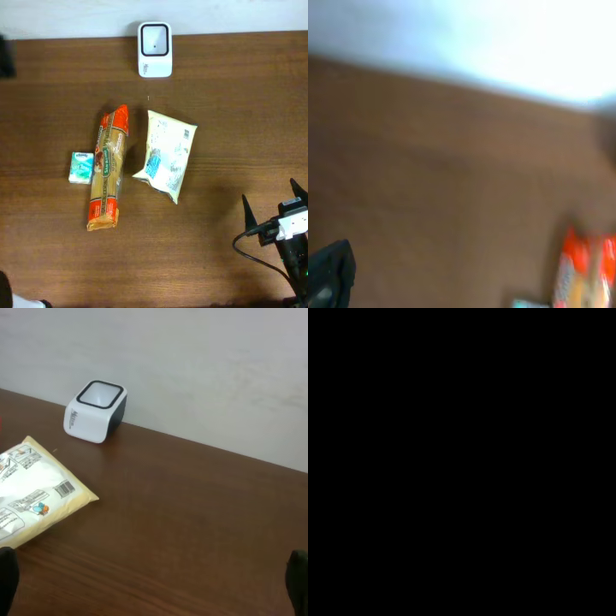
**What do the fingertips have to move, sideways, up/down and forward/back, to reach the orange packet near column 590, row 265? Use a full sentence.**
Along the gripper's own axes, the orange packet near column 590, row 265 is offset from the fingertips by 142 mm to the right, 248 mm down and 218 mm forward.

